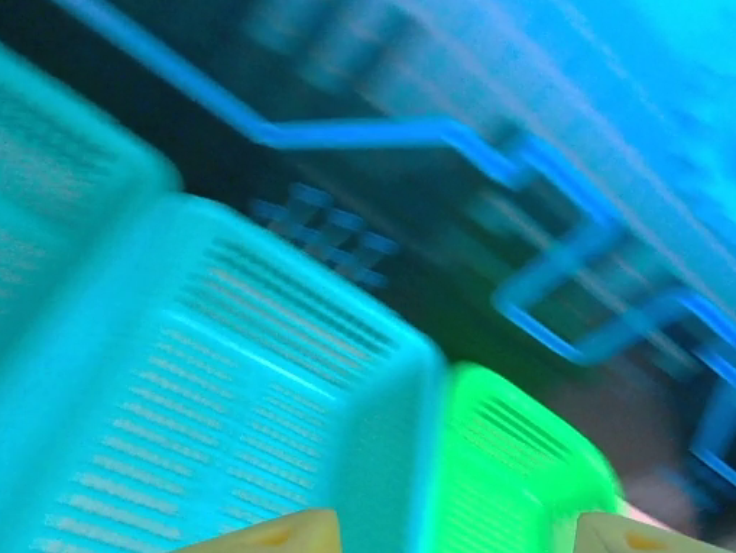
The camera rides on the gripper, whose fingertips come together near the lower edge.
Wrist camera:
**What distance is the teal basket at pixel (207, 387) from the robot's fingertips?
(a) 20.4 centimetres
(b) 88.2 centimetres
(c) 42.4 centimetres**
c

